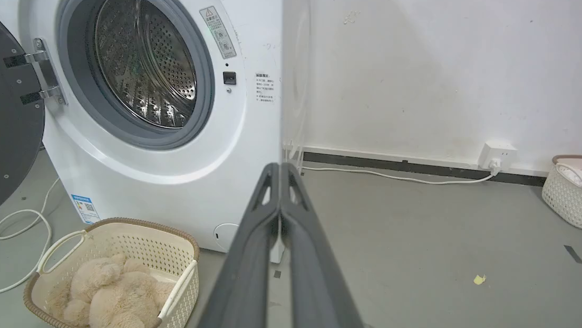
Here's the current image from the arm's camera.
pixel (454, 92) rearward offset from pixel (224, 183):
334 millimetres
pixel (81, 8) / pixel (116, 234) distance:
494 millimetres
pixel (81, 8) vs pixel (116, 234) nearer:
pixel (81, 8)
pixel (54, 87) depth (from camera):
507 millimetres
